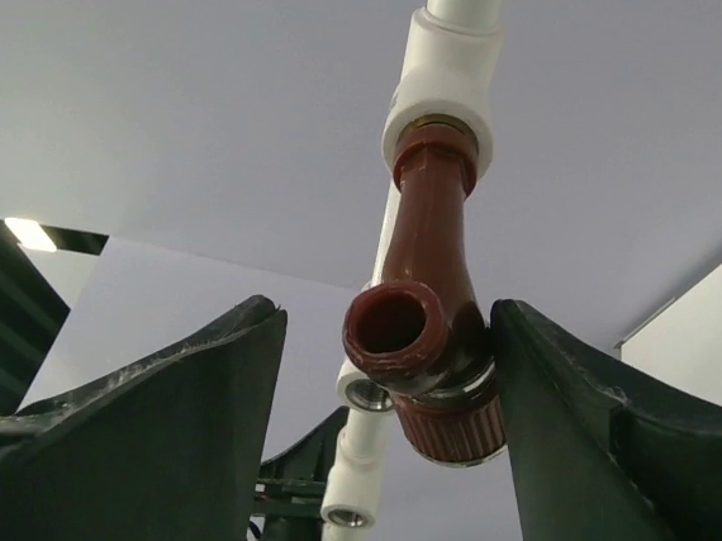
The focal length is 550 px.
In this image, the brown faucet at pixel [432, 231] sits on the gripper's right.
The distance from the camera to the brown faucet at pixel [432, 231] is five inches.
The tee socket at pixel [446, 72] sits three inches from the gripper's fingertips.
